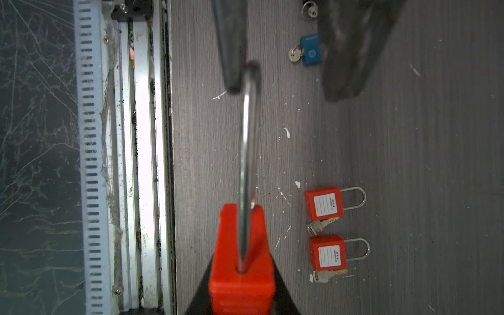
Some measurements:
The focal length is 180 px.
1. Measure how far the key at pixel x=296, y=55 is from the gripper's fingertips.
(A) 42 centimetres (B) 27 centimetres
B
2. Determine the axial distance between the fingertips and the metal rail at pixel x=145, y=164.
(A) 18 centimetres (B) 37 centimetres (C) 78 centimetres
A
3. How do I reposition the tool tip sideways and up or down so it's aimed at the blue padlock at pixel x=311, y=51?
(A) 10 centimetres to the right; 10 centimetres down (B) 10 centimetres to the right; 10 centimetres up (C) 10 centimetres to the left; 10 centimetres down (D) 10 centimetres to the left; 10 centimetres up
B
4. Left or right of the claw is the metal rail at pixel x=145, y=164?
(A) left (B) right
A
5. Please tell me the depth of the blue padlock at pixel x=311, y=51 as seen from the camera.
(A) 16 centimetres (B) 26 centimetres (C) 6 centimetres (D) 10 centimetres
B
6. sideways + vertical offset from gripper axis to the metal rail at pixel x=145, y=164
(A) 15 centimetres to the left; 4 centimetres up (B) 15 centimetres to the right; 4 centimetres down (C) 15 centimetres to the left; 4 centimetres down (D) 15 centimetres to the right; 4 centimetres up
C
